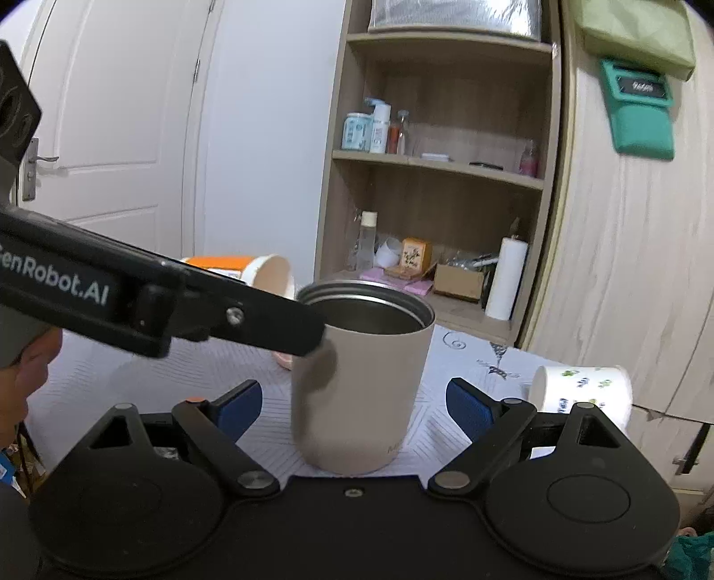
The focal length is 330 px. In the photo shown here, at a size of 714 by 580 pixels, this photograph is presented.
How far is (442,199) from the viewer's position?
2.889 ft

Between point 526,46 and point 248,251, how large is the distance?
1.241m

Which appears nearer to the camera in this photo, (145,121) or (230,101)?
(145,121)

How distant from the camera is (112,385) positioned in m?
0.220

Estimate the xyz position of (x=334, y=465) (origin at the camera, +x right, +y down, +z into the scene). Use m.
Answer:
(-0.013, 0.094, 0.184)

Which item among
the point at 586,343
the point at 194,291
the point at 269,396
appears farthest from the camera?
the point at 586,343

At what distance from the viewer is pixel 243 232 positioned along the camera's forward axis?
133.4cm

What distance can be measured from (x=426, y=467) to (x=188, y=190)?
4.824 feet

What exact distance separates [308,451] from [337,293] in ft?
0.325

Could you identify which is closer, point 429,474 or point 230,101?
point 429,474

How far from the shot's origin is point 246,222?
1.312 m

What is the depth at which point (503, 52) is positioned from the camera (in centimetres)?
50.5

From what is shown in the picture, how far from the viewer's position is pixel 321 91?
1.013 m

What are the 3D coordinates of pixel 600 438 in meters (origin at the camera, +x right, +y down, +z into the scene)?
(0.068, 0.036, 0.068)

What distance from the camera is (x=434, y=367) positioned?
1.068 feet

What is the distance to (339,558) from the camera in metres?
0.039

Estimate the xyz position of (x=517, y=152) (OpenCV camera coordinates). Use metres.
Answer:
(0.438, -0.418, 0.749)

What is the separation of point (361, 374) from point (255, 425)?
0.373 ft

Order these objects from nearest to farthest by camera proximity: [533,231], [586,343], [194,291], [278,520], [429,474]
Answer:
[278,520]
[194,291]
[429,474]
[586,343]
[533,231]

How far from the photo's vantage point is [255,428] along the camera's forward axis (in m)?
0.220

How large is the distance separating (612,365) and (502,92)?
0.738m

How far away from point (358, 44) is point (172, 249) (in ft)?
3.703

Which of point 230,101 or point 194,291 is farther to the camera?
point 230,101
